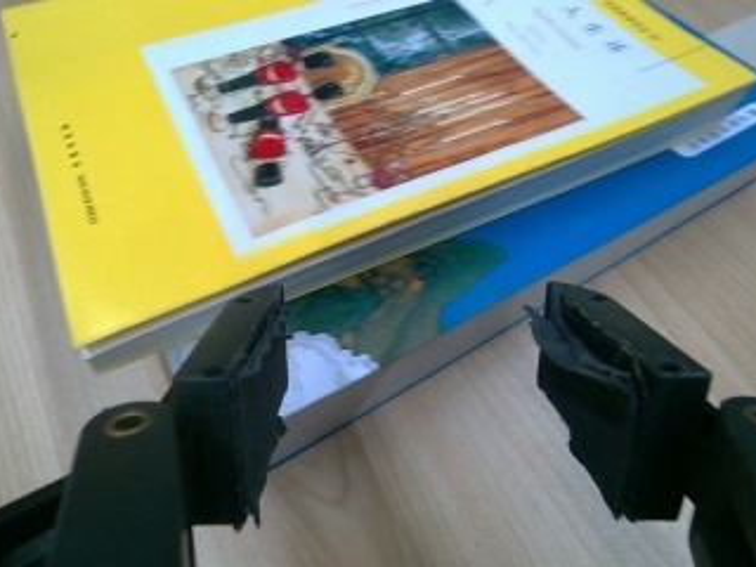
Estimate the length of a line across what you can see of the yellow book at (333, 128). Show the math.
Real size ≈ 22.0 cm
Edge pixels: (42, 191), (709, 47)
Size in pixels = √((709 - 42)² + (191 - 47)²) = 682 px
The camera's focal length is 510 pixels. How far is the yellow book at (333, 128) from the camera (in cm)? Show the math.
Depth = focal length · real size / size in pixels = 510 · 22.0 / 682 = 16.5 cm
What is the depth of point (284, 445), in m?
0.143
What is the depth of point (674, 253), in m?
0.199
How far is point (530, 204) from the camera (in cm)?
16.2
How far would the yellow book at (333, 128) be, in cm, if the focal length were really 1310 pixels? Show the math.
Depth = focal length · real size / size in pixels = 1310 · 22.0 / 682 = 42.3 cm
